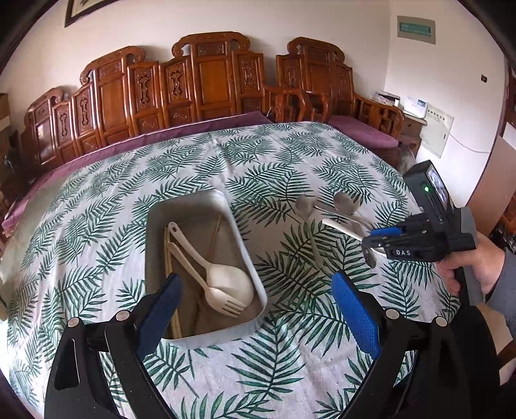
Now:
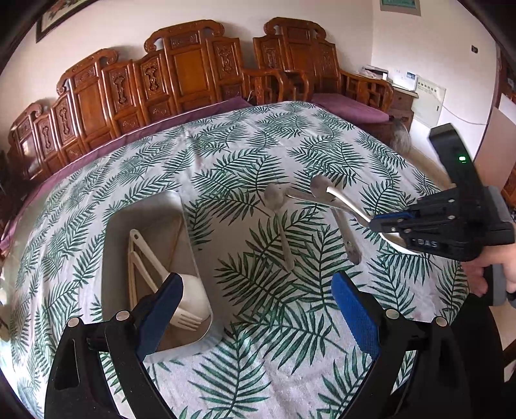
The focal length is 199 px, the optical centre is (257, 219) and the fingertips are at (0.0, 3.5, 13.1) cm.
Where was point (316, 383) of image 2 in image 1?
[342, 364]
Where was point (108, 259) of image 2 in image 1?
[150, 246]
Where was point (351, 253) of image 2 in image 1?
[368, 258]
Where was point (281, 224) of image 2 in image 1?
[310, 230]
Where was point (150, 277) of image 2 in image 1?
[193, 267]
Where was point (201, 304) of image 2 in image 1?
[246, 292]
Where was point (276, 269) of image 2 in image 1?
[308, 267]
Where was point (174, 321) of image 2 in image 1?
[217, 307]
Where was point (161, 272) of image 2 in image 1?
[203, 264]
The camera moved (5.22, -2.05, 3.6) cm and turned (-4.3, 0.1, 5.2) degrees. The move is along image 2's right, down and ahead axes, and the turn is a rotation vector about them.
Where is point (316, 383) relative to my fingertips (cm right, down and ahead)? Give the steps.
Match in image 1: (342, 364)
Lens distortion: too large to triangulate
Estimated depth ≈ 14.0 cm
Right of the camera ≈ 5.8 cm
Down from the camera ≈ 16.2 cm
Offset = (right, down, depth) − fingertips = (5.8, 16.2, 14.0) − (0.0, 3.5, 13.1) = (5.8, 12.7, 0.9) cm
If I closed now, would that point be between the fingertips? no
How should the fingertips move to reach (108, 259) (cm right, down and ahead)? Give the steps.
Match in image 1: (150, 246)
Lens distortion: too large to triangulate
Estimated depth ≈ 19.7 cm
Right of the camera ≈ -19.0 cm
Down from the camera ≈ 5.1 cm
Offset = (right, down, depth) − fingertips = (-19.0, 5.1, 19.7) − (0.0, 3.5, 13.1) = (-19.0, 1.6, 6.6) cm
If I closed now, would that point be between the fingertips? no
